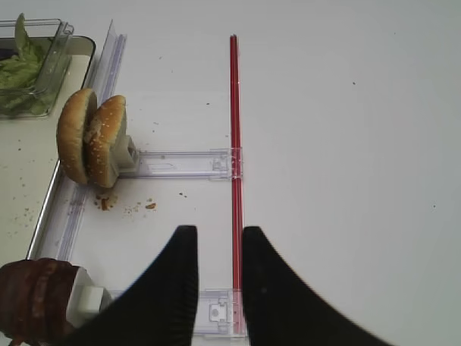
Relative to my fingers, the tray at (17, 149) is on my left.
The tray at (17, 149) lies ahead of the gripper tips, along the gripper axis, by 280 mm.
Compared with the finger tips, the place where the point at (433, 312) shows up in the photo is lower.
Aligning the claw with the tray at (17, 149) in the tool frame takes 222 mm left and 80 mm down.
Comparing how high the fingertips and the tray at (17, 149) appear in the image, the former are lower.
